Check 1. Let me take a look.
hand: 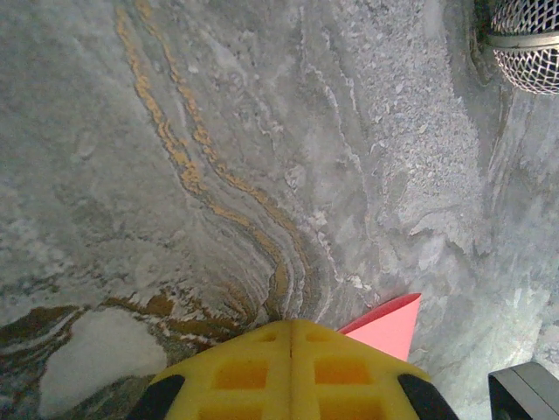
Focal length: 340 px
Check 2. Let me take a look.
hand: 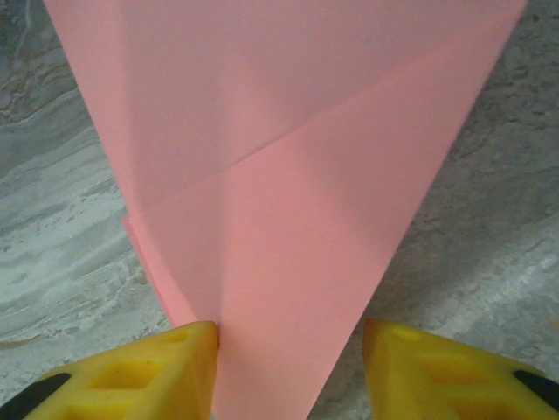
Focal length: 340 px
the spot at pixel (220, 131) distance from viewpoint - 10 centimetres
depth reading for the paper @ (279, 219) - 9 centimetres
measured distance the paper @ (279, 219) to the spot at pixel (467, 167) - 6 centimetres
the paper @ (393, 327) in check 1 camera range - 14 centimetres
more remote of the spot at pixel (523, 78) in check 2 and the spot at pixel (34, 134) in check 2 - The spot at pixel (34, 134) in check 2
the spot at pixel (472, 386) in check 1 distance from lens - 27 centimetres
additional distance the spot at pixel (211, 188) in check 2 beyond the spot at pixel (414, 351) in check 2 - 3 centimetres
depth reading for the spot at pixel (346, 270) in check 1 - 11 centimetres
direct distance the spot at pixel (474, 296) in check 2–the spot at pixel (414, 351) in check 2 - 4 centimetres
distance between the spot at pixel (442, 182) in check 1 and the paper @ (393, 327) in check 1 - 6 centimetres
